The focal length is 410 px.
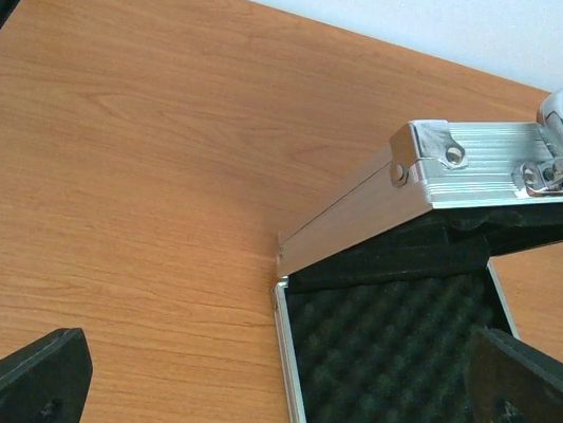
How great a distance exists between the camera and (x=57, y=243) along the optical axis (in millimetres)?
327

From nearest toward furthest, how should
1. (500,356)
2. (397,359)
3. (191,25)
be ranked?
(500,356), (397,359), (191,25)

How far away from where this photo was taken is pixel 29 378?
0.07m

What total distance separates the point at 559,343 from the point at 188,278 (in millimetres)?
357

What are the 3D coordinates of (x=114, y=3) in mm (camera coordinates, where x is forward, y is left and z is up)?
(446, 185, 229)

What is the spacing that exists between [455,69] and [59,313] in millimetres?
525

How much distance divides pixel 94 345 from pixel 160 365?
0.166 feet

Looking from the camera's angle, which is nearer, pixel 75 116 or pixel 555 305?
pixel 75 116

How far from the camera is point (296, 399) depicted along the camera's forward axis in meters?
0.30

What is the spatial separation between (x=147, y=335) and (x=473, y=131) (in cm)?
26.9

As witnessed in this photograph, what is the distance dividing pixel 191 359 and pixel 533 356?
28.0 centimetres

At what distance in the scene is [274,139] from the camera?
42.1cm

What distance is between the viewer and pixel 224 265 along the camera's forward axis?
1.158ft

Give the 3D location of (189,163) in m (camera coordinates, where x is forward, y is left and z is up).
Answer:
(0.386, 0.086, 0.045)

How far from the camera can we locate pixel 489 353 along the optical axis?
3.37 inches

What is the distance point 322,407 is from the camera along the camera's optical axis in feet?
1.01

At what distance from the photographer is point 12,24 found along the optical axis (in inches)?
15.87

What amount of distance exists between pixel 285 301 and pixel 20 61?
339 mm

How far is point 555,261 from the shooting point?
0.44 m

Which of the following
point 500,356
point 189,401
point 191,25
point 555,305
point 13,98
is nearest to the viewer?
point 500,356

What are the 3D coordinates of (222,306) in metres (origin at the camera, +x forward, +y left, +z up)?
(0.339, 0.048, -0.077)

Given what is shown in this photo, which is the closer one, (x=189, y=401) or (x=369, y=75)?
(x=189, y=401)

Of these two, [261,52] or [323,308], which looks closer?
[323,308]
